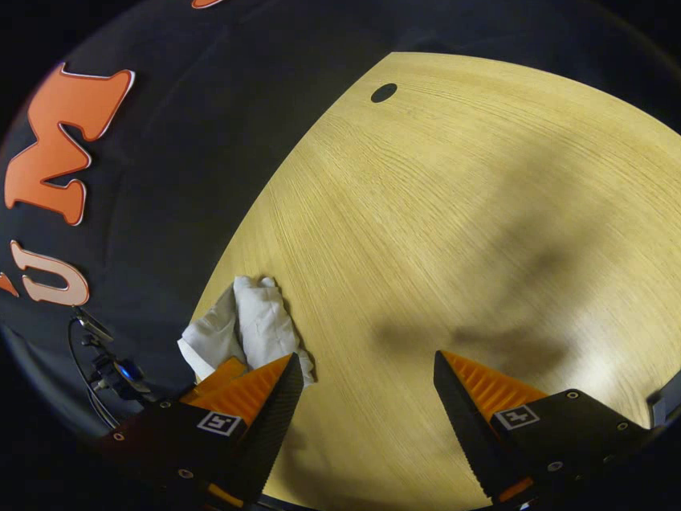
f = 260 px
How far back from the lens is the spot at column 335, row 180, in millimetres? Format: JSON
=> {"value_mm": 361}
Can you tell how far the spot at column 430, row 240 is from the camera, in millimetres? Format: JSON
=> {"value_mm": 224}
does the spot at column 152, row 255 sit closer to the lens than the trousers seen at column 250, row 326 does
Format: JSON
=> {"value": false}
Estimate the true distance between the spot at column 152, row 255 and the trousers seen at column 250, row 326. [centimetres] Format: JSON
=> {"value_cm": 41.7}
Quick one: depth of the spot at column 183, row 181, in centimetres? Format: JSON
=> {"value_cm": 43.4}
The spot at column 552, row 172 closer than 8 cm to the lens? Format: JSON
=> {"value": false}
